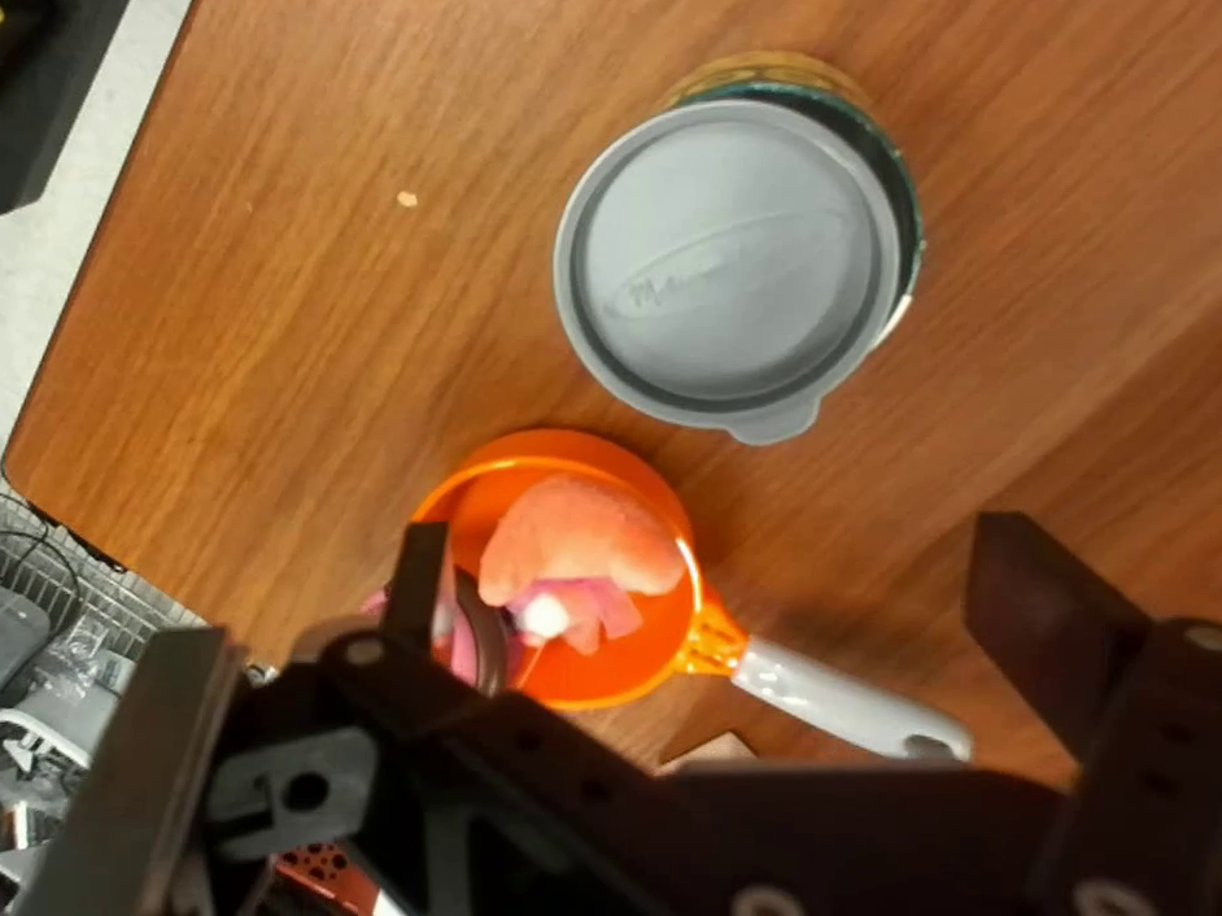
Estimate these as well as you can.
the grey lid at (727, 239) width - 6.5 centimetres.
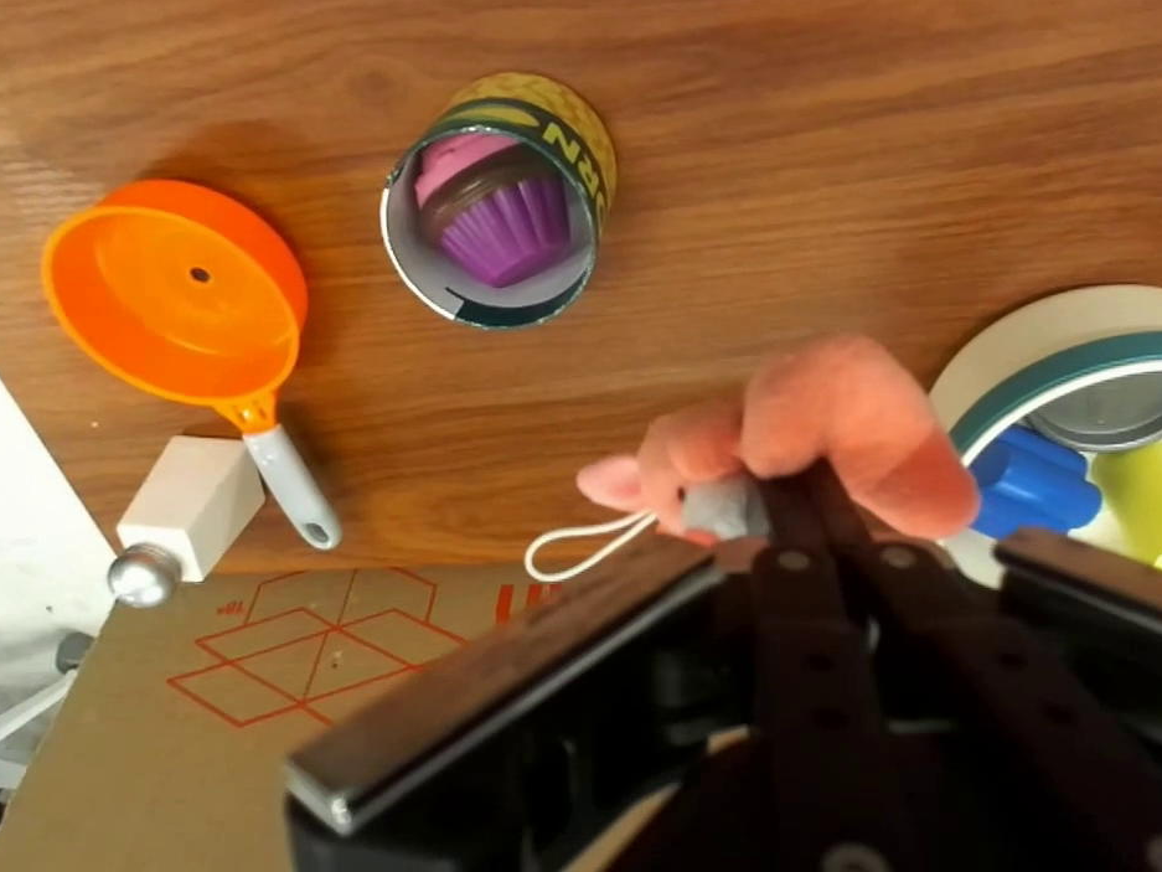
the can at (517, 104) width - 6.3 centimetres.
